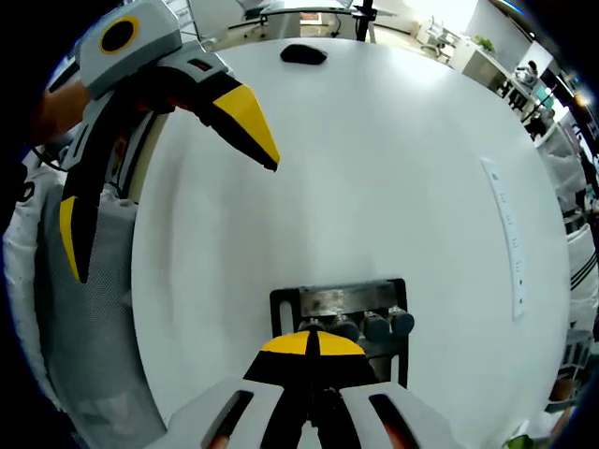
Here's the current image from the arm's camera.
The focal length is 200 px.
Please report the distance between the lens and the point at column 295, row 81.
roughly 26.6 cm
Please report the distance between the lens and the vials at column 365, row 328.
roughly 12.6 cm
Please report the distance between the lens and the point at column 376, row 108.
roughly 25.3 cm
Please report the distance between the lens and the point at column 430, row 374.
roughly 16.7 cm
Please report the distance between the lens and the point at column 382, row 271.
roughly 19.6 cm
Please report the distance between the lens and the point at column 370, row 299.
roughly 14.6 cm
